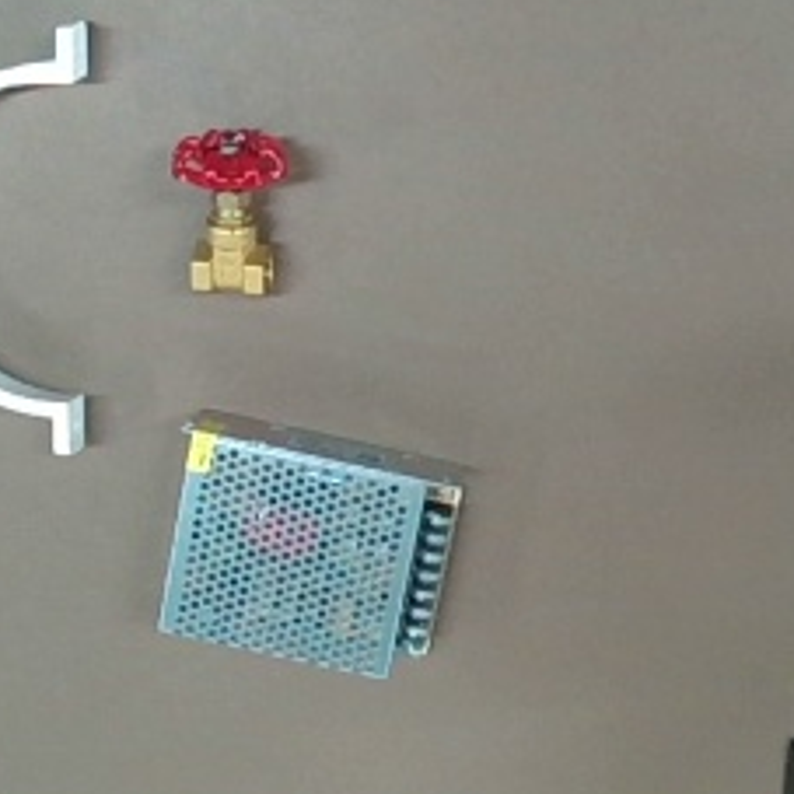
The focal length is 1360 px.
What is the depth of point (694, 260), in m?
0.629
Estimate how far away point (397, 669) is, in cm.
66.9
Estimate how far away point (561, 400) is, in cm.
64.3
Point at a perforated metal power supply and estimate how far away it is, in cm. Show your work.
Position in the image: (313, 540)
Opposite edges: (180, 520), (443, 577)
Apparent size = sqrt((443 - 180)^2 + (577 - 520)^2) = 269 px
Actual size: about 12.5 cm
Distance = focal length * actual size / apparent size = 1360 * 12.5 / 269 = 63.2 cm
